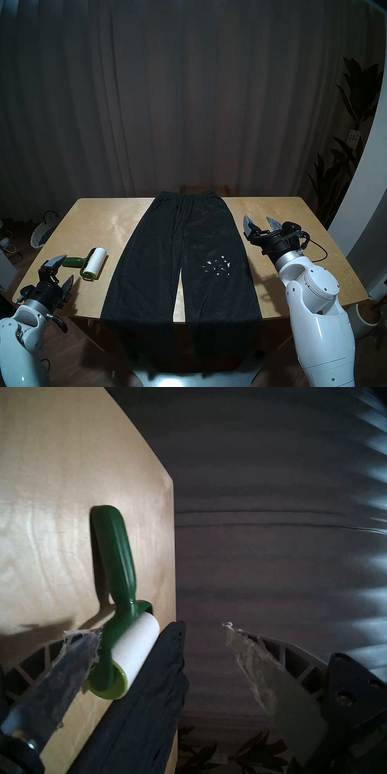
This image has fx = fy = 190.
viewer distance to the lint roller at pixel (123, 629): 0.156 m
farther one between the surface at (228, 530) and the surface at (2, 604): the surface at (228, 530)
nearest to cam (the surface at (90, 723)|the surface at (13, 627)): the surface at (13, 627)
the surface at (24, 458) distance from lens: 0.080 m
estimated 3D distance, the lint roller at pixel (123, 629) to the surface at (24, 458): 0.141 m
